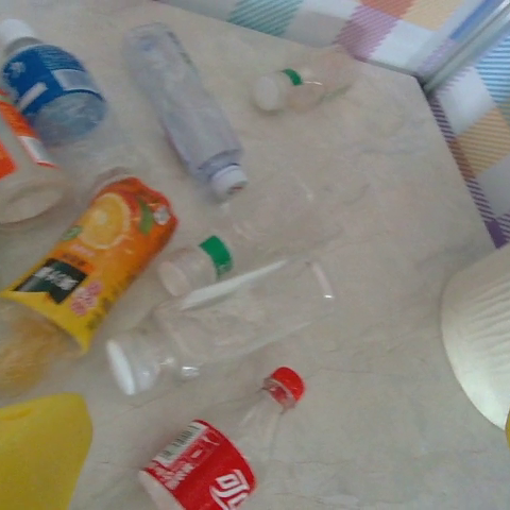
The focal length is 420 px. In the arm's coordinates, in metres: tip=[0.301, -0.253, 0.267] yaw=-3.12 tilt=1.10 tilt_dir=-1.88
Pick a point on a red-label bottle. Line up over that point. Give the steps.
Red-label bottle: at (200, 468)
Where the gripper would land: (97, 477)
Offset right in the picture ≈ 0.047 m
Offset up in the picture ≈ 0.003 m
Picture right, in the arm's axes = (cos(yaw), sin(yaw)) = (cos(-3.12), sin(-3.12)) = (-1.000, -0.022)
Picture up, in the arm's axes = (-sin(yaw), cos(yaw)) = (0.022, -1.000)
Move = offset right * picture right + offset up * picture up = 0.047 * (-1.000, -0.022) + 0.003 * (0.022, -1.000) = (-0.047, -0.004) m
New position = tip + move = (0.301, -0.253) + (-0.047, -0.004) = (0.254, -0.257) m
Length of the move = sqrt((-0.047)^2 + (-0.004)^2) = 0.047 m
Lined up before moving (within 0.02 m)? 0.047 >= 0.02, so no
